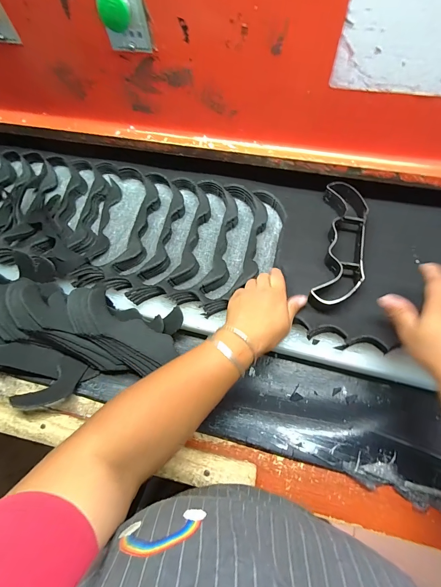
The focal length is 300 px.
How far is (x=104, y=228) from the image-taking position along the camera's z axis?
21.94 inches

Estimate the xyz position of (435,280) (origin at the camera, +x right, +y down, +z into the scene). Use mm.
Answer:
(264, -16, 362)

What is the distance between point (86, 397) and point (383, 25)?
2.010ft

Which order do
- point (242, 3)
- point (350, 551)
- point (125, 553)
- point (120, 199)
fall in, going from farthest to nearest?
1. point (120, 199)
2. point (242, 3)
3. point (350, 551)
4. point (125, 553)

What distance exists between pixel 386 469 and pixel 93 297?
476 millimetres

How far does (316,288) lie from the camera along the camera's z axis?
42.5 cm

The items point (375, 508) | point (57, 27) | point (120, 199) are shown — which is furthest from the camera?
point (120, 199)

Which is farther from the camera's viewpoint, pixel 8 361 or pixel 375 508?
pixel 8 361

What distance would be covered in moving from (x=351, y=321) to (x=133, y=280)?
0.352 metres

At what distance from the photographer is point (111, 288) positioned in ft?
1.622

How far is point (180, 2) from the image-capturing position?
0.353 metres

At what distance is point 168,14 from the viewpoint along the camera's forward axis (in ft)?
1.200

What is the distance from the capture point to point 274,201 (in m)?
0.539

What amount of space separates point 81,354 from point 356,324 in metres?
0.418

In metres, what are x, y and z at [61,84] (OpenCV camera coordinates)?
(-0.277, -0.366, 0.516)

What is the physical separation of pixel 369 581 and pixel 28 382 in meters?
0.486

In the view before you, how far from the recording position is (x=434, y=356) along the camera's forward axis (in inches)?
13.16

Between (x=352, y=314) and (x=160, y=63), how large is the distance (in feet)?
1.497

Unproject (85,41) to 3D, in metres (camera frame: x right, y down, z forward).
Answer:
(-0.190, -0.355, 0.416)

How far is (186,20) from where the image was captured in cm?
36.8

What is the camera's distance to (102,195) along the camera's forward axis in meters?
0.580

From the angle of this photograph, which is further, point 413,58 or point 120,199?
point 120,199

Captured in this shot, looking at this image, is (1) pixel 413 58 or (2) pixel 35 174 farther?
(2) pixel 35 174
